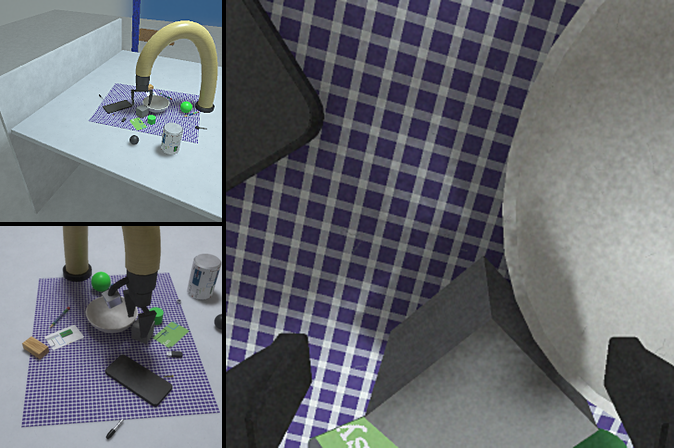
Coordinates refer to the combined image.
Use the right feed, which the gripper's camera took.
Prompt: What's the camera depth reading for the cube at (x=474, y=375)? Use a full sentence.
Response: The photo places the cube at (x=474, y=375) at a depth of 4.3 inches.

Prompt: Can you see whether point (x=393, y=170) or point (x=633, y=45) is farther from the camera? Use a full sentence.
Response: In this photo, of point (x=393, y=170) and point (x=633, y=45), the more distant one is point (x=393, y=170).

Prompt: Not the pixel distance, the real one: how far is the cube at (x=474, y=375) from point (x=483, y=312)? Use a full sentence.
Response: Taking depth into account, the cube at (x=474, y=375) and point (x=483, y=312) are 0.6 inches apart.

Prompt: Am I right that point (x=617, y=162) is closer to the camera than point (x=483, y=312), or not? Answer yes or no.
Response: no

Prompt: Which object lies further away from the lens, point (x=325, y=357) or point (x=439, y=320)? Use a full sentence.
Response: Between point (x=325, y=357) and point (x=439, y=320), the more distant from the lens is point (x=325, y=357).

